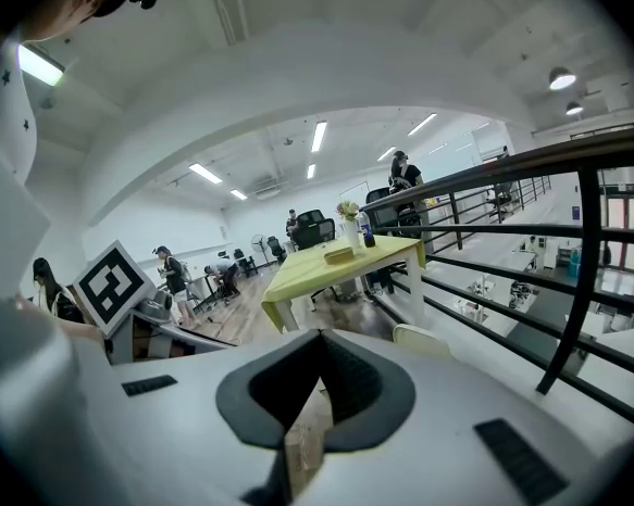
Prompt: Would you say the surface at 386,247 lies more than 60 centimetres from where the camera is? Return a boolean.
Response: True

